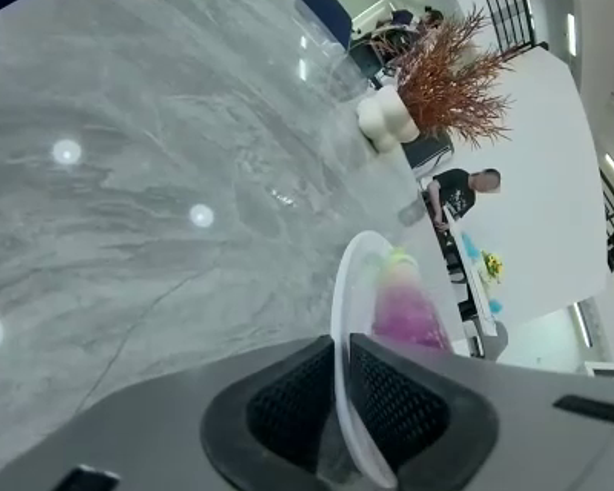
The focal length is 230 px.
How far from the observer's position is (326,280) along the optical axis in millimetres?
148

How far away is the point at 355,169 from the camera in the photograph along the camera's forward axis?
0.845 ft

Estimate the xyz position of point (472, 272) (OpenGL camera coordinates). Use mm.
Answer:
(780, -144, -946)

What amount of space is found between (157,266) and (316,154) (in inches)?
6.43

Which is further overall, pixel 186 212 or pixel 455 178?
pixel 455 178

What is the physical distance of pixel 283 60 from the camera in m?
0.222

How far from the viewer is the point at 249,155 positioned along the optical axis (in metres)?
0.133

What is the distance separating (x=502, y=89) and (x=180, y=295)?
15.105 ft

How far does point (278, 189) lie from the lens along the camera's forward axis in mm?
143

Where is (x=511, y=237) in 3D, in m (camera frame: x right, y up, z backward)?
(2.417, 0.053, -2.141)

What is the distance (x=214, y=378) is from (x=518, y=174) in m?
3.559

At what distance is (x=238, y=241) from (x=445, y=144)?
11.288ft

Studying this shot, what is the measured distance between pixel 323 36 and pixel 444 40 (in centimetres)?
40.1

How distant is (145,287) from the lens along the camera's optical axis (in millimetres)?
73

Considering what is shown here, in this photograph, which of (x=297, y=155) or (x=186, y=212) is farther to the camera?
(x=297, y=155)

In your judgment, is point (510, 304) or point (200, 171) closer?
point (200, 171)

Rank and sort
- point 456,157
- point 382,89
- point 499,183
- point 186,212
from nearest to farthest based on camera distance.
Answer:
point 186,212 → point 382,89 → point 499,183 → point 456,157

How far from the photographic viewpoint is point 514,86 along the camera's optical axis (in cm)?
227.5

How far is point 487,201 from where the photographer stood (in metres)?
2.406

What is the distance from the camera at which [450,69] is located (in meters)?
0.228

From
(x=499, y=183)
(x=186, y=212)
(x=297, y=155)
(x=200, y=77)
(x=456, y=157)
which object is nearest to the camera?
(x=186, y=212)

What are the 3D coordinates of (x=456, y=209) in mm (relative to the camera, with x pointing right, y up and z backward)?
(1241, 287, -1676)

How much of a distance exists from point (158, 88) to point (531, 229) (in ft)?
10.817
